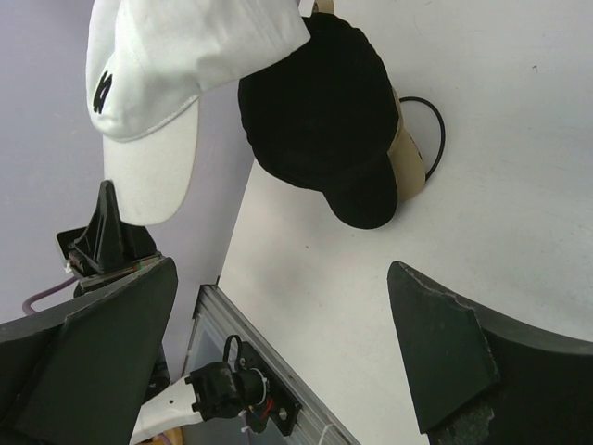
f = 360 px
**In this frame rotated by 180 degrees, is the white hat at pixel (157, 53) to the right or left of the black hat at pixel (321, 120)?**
right

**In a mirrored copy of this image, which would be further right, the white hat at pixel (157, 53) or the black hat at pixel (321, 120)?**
the white hat

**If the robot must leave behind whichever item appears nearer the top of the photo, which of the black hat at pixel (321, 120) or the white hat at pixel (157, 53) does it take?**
the black hat

